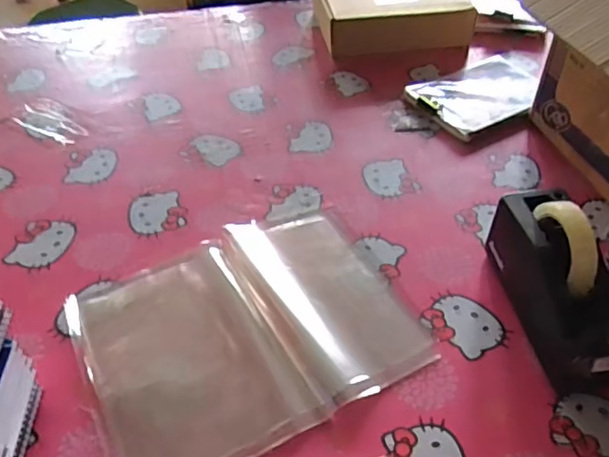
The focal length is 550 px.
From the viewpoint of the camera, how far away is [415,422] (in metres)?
0.520

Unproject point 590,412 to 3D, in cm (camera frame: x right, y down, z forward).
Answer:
(27.9, 18.0, 52.5)

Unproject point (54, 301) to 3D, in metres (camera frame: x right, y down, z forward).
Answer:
(-0.284, 0.083, 0.632)

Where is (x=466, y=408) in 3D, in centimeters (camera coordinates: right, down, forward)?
(15.8, 17.6, 52.6)

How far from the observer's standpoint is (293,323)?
1.960ft

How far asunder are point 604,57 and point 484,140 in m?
0.301

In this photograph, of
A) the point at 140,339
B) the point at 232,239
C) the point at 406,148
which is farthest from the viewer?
the point at 406,148

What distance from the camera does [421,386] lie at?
21.50 inches

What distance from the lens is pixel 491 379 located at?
551mm

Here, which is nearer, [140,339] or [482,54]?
[140,339]

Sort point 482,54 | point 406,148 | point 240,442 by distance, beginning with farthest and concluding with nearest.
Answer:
point 482,54
point 406,148
point 240,442

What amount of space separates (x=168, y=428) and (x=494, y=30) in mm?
960

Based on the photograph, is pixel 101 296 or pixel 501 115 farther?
pixel 501 115

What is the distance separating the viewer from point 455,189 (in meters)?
0.761

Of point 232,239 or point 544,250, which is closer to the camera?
point 544,250

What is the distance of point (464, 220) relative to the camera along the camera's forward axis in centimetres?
71.5

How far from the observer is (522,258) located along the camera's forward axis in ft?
1.897

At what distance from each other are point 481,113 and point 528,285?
1.270 ft

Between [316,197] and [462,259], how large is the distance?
21.0cm

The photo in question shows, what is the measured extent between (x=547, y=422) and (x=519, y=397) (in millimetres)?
33

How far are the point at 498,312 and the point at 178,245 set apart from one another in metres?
0.391

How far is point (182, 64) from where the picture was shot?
1.016 meters

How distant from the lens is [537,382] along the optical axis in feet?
1.795
